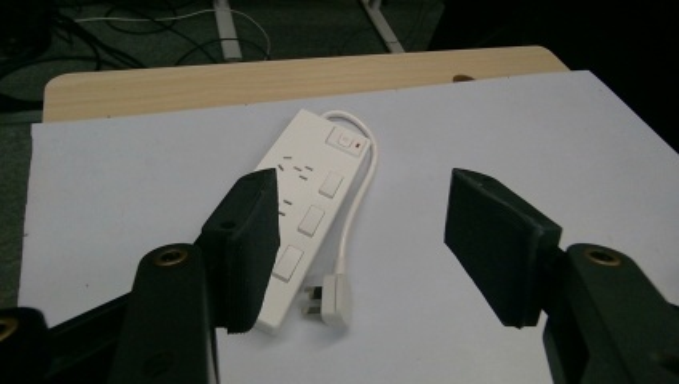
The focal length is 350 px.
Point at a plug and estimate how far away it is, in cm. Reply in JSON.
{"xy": [333, 293], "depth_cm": 26.3}
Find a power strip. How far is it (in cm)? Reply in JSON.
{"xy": [319, 149], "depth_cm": 35.0}
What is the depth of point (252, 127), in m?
0.38
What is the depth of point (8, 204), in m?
0.93
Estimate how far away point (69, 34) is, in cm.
135.4
